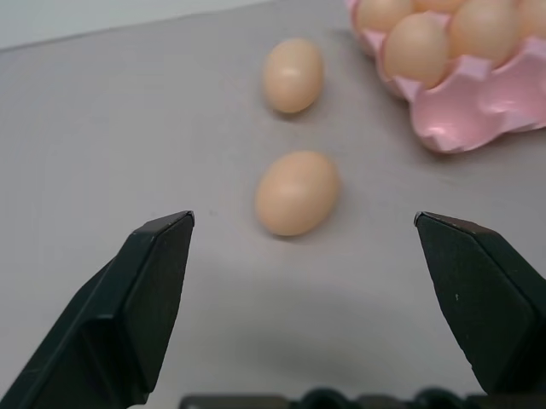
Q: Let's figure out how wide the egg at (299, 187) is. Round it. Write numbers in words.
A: Five centimetres.
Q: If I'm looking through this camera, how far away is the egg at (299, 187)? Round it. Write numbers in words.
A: Sixteen centimetres.
